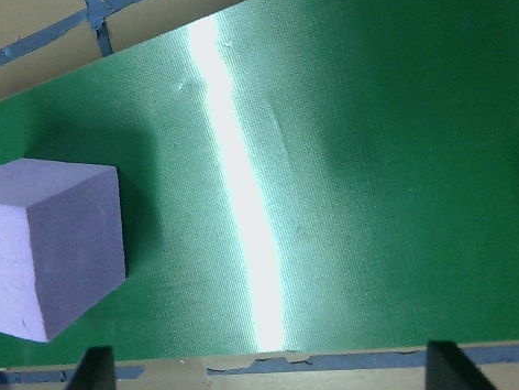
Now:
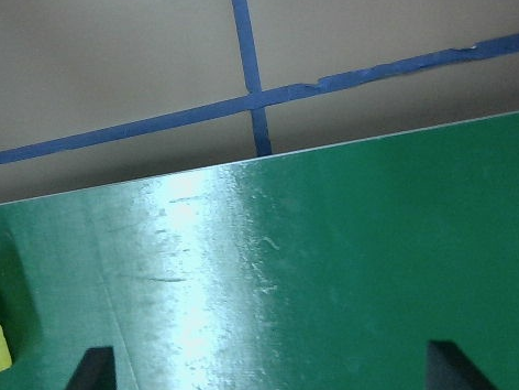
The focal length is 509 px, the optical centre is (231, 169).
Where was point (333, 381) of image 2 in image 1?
out of view
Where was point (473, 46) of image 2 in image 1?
out of view
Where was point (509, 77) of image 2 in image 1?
out of view
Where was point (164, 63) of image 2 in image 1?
out of view
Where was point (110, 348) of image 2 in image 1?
on the gripper
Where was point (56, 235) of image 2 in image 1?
[284, 51]
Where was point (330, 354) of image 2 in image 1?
out of view
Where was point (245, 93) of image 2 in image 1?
out of view
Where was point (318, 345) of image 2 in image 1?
out of view
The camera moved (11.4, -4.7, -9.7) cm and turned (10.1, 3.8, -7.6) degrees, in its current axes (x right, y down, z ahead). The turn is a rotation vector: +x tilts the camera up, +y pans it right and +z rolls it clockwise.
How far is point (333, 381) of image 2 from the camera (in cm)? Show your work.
Match in image 1: out of view, so can't triangulate
Depth by eye ≈ 24.4 cm
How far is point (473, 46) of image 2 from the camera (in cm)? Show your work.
Match in image 1: out of view, so can't triangulate
Depth by eye ≈ 28.2 cm
